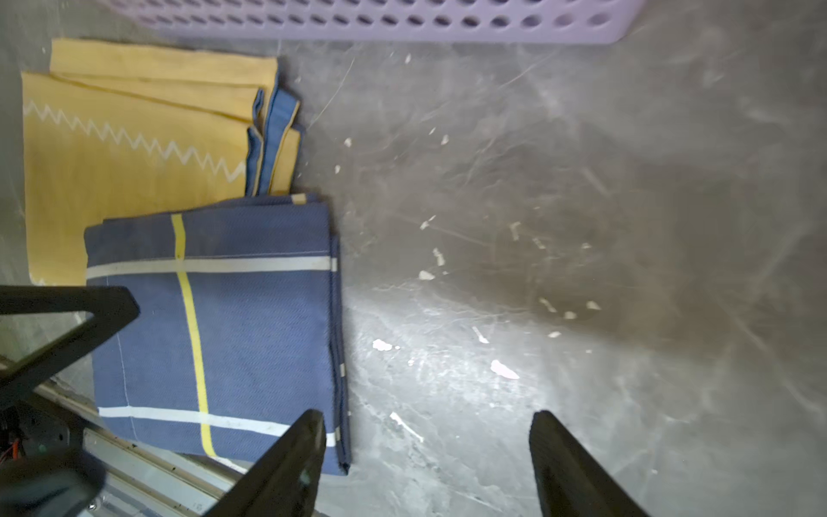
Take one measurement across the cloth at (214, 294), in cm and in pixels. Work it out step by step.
Physical size ≈ 17.3 cm
Edge pixels: (209, 206), (224, 458)
Size in pixels = √((224 − 209)² + (458 − 206)²) = 252 px
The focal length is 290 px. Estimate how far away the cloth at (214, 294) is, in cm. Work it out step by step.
Depth = focal length × physical size / size in pixels = 290 × 17.3 / 252 = 19.9 cm
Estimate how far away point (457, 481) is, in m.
0.188
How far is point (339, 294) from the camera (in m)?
0.201
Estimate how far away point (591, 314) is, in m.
0.163
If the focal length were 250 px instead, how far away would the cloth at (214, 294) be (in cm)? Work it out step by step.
Depth = focal length × physical size / size in pixels = 250 × 17.3 / 252 = 17.2 cm
